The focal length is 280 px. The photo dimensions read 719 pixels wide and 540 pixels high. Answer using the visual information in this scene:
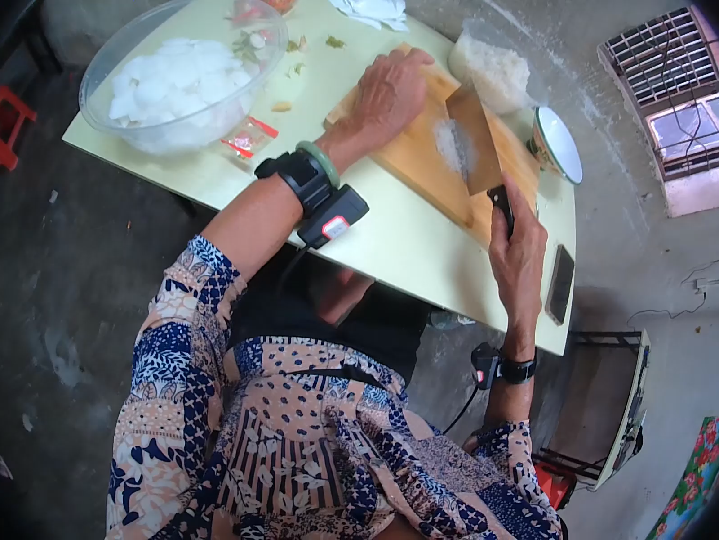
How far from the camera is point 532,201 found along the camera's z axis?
17.70 inches

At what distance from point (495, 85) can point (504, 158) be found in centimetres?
14.4

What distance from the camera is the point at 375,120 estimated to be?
0.257m

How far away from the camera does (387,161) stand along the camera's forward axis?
338mm

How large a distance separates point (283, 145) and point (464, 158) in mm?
255

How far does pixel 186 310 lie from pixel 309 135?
0.809 ft

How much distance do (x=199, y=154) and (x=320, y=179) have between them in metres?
0.154

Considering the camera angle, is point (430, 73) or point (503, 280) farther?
point (430, 73)

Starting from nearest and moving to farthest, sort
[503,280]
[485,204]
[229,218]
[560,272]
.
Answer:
[229,218] < [503,280] < [485,204] < [560,272]

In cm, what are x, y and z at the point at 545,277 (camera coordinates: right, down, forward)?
(37.1, 1.6, 46.5)

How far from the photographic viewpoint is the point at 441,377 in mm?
1184

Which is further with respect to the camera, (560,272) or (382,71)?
(560,272)

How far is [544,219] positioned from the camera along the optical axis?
485mm

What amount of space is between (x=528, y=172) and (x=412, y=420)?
19.31 inches

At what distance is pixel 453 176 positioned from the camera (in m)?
0.368

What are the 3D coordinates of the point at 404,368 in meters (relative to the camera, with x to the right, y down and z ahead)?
(0.081, 0.178, 0.476)

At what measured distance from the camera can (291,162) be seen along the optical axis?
0.243 m

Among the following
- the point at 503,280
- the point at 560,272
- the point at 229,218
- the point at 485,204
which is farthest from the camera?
the point at 560,272

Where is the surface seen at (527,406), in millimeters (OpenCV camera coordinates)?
(249, 204, 320)

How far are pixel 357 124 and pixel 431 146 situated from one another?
0.146 metres

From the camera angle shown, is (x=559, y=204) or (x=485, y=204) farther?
(x=559, y=204)

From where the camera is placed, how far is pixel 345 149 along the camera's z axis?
257 millimetres

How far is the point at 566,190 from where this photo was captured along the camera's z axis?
54.8 centimetres
